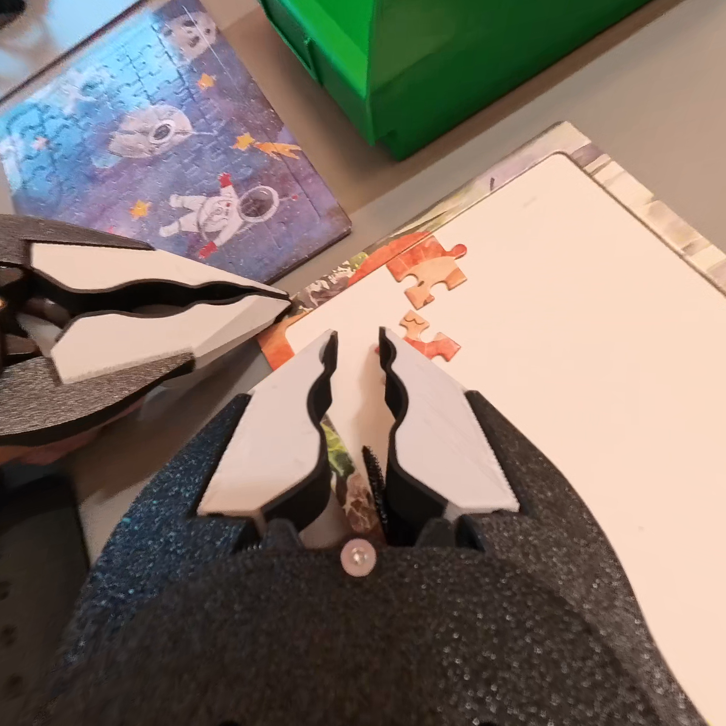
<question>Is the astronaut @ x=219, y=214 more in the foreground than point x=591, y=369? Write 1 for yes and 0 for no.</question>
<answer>0</answer>
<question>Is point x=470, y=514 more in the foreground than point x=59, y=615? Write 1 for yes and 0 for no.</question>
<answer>1</answer>
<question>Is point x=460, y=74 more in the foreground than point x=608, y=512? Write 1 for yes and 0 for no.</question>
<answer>0</answer>
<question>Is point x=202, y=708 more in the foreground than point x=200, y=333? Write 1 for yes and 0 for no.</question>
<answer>1</answer>
